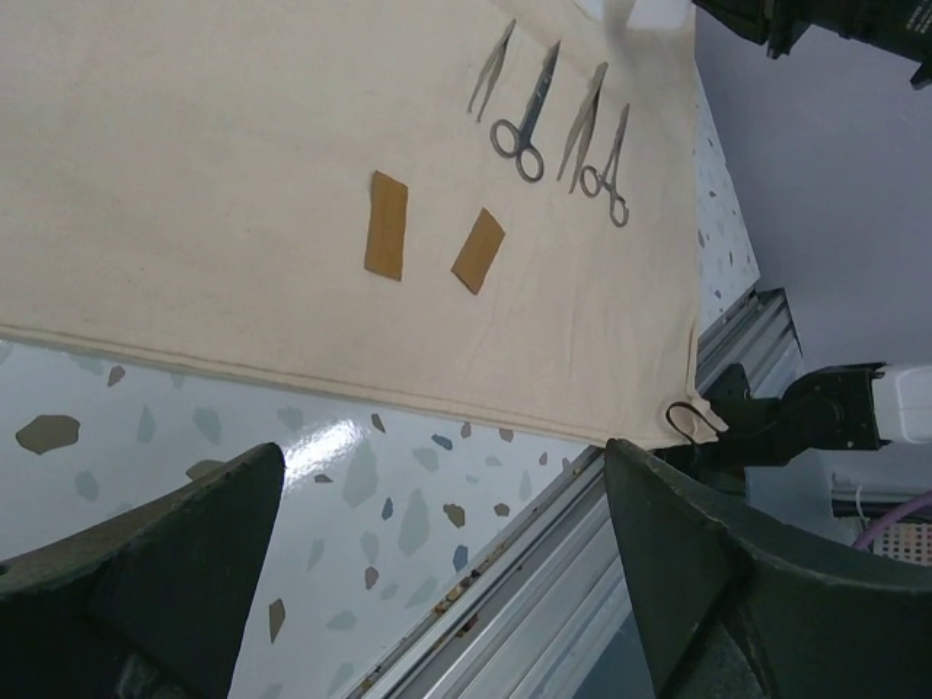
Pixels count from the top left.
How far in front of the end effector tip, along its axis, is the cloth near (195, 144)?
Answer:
The gripper's remaining advance to be level with the cloth near (195, 144) is 162 millimetres.
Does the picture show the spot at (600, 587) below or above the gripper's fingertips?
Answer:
In the picture, the spot at (600, 587) is below the gripper's fingertips.
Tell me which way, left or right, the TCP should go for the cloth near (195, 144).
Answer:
Aligning the TCP with the cloth near (195, 144) requires a shift to the left.
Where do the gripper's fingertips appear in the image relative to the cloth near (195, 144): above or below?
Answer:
The gripper's fingertips appear below the cloth near (195, 144) in the image.
